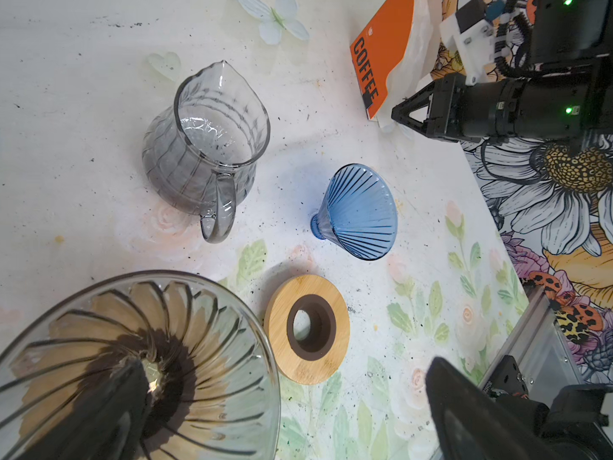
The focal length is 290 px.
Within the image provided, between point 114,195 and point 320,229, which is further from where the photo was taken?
point 320,229

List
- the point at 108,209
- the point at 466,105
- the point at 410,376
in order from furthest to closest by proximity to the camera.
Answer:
the point at 410,376
the point at 466,105
the point at 108,209

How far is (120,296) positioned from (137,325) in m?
0.031

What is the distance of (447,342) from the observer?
453 millimetres

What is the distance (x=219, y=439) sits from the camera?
0.454 ft

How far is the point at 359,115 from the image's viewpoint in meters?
0.447

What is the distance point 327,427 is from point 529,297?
53.4 centimetres

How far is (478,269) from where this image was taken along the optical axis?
53.5cm

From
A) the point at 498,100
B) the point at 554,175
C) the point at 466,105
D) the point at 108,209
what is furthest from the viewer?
the point at 554,175

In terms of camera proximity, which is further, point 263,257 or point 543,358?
point 543,358

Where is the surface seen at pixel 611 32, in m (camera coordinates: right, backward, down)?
(0.249, -0.243, -0.151)

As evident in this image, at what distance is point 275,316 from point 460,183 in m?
0.458

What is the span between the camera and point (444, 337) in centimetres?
45.2

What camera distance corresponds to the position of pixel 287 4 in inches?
16.16

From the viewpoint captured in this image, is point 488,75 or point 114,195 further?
point 488,75

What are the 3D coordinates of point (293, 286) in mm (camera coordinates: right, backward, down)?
(-15, -299, 53)

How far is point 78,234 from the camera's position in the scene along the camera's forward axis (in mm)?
228

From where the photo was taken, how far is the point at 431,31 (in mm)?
380

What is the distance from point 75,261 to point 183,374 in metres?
0.143

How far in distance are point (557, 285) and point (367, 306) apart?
0.505 metres

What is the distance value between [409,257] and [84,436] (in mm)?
430

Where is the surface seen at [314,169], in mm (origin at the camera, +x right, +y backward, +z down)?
(8, -377, -76)

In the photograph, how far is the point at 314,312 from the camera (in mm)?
320
